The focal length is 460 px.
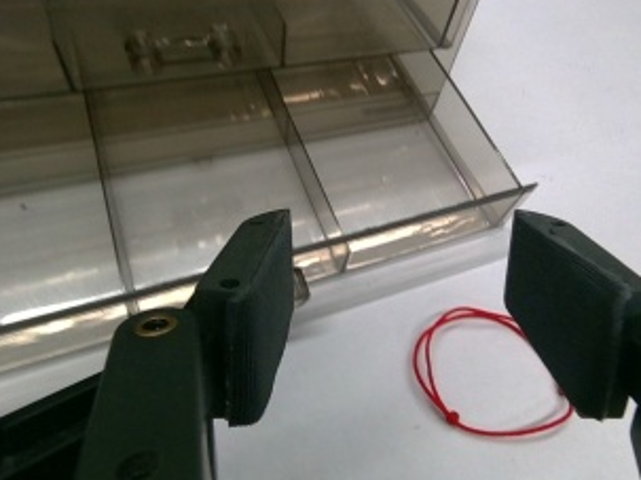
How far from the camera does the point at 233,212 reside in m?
0.187

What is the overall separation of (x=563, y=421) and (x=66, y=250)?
18.5 centimetres

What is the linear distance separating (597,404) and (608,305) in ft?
0.060

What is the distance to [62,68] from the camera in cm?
15.3

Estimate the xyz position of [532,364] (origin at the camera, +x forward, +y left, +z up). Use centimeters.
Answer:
(16.4, -7.9, -4.7)

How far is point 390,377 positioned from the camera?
0.157 meters

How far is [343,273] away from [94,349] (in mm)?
87

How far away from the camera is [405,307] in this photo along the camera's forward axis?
0.563 feet

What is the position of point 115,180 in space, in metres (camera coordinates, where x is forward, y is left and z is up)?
(0.188, 0.079, 0.023)

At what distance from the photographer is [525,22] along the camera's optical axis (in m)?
0.287

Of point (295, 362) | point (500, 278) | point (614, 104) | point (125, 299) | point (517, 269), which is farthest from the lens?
point (614, 104)

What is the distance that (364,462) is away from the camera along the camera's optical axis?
14.2 cm

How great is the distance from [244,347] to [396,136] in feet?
0.541

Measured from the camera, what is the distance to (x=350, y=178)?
7.96 inches

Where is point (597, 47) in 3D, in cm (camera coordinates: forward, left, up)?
(28.3, -18.2, 12.7)

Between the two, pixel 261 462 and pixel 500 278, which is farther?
pixel 500 278

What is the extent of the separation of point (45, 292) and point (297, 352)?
0.281 ft

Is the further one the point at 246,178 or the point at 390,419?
the point at 246,178

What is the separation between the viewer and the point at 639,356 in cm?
7.0

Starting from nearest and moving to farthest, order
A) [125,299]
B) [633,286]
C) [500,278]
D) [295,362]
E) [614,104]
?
[633,286] < [125,299] < [295,362] < [500,278] < [614,104]

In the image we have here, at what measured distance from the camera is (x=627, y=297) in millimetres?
69

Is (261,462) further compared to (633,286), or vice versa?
(261,462)
